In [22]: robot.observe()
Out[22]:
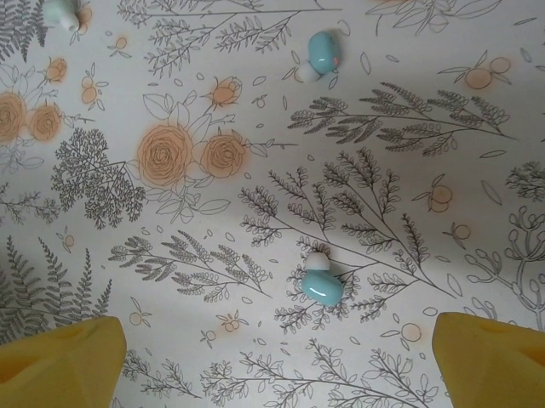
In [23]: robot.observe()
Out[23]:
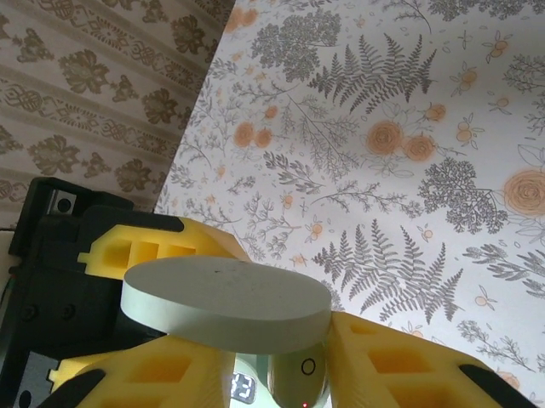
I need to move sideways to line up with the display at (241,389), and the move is 1.2 centimeters to the left.
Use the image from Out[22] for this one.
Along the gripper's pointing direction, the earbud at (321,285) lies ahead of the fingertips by 6.1 centimeters.
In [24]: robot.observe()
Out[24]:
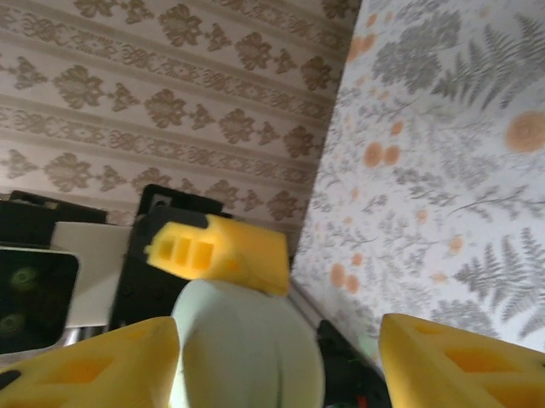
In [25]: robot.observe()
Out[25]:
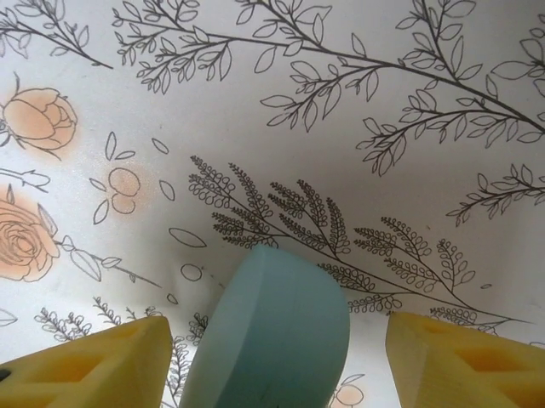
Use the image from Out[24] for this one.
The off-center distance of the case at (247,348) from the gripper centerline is 0.8 centimeters to the left.
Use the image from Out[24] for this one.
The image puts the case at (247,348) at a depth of 7.9 centimeters.
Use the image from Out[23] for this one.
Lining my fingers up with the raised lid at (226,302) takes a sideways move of 1.3 centimeters to the left.
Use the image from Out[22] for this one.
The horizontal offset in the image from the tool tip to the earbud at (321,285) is 2.2 centimeters to the right.
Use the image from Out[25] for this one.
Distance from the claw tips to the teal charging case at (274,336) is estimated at 2.5 centimeters.
